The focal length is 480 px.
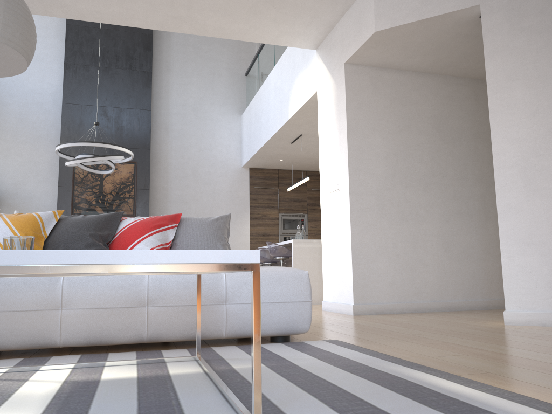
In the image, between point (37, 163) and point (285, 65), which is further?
point (37, 163)

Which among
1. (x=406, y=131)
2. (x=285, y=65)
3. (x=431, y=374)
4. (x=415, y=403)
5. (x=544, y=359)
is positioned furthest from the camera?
(x=285, y=65)

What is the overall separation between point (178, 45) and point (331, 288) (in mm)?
6435

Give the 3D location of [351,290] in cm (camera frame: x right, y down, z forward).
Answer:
(72, 80, 454)

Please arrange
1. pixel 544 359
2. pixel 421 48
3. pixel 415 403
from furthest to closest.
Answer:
pixel 421 48 → pixel 544 359 → pixel 415 403

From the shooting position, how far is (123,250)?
43.0 inches

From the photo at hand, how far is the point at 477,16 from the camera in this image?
4004 millimetres

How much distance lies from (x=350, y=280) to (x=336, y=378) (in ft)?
9.54

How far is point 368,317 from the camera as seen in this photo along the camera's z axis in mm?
4222

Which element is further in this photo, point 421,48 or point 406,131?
point 406,131

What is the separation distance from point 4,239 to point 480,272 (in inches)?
178

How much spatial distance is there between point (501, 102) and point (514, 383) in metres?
2.61

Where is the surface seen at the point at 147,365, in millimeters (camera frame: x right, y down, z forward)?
(-548, 674, 2037)

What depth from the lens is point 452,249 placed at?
489cm

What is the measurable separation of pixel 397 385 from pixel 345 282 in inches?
123

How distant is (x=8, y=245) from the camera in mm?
1679

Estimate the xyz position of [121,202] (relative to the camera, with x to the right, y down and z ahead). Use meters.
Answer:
(-2.69, -0.08, 8.33)

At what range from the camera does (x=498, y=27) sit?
373 centimetres

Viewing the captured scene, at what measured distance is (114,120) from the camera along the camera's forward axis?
27.9 ft

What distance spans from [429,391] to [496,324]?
2306 mm

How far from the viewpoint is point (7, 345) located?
7.50 feet

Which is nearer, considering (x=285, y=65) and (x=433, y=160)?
(x=433, y=160)

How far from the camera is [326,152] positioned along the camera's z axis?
5218 millimetres
